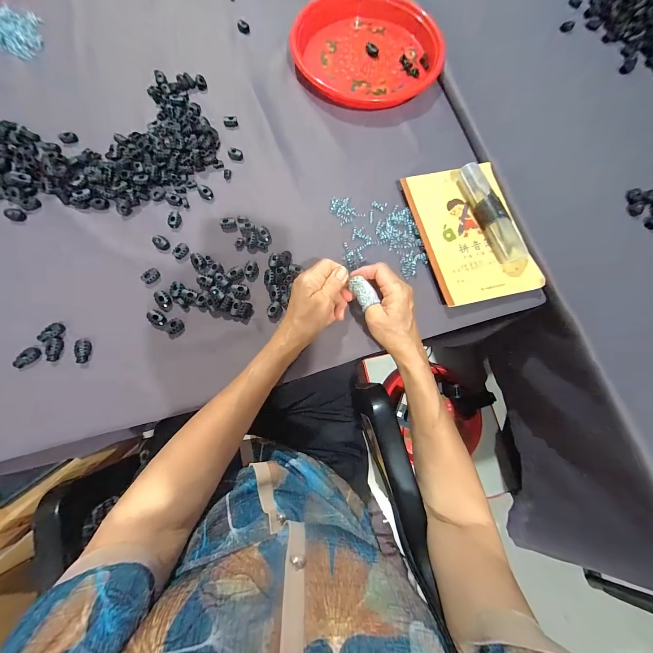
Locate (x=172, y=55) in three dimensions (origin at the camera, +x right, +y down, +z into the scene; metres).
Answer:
(-0.269, -0.472, 0.482)

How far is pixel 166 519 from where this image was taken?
23.9 cm

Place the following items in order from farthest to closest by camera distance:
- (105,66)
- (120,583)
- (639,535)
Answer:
(105,66) > (639,535) > (120,583)

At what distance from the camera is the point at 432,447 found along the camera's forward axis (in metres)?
0.325

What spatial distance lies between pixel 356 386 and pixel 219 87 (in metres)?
0.553

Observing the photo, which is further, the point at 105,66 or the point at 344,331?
the point at 105,66

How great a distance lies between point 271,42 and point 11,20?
0.440 metres

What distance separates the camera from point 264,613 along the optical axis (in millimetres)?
185

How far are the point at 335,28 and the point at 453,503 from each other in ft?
2.574

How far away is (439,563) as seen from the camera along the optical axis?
29.2cm

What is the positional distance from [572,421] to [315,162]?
54.7cm

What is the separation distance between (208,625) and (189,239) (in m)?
0.396

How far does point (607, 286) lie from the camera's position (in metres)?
0.488

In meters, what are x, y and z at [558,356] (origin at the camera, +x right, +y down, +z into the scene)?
(0.337, 0.043, 0.403)

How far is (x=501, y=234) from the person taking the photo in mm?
376

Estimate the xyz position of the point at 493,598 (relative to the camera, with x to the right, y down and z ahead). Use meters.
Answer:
(0.150, 0.244, 0.248)

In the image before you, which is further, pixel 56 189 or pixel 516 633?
pixel 56 189

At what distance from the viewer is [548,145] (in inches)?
24.55

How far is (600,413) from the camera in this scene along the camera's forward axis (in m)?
0.359

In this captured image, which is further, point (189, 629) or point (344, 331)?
point (344, 331)

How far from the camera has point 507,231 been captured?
37.9 centimetres

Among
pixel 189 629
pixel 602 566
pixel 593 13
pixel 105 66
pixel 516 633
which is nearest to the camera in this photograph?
pixel 189 629

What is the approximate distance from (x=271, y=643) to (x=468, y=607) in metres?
0.190
